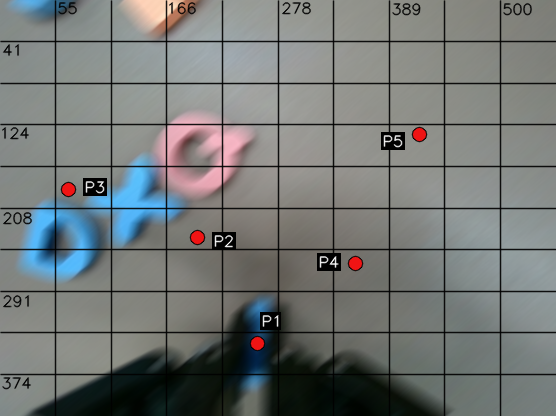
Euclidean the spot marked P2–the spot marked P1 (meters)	0.05
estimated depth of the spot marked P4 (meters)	0.15
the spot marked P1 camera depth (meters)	0.14
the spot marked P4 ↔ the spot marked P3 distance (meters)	0.13
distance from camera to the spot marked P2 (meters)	0.15
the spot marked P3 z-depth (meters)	0.15
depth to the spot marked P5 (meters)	0.14
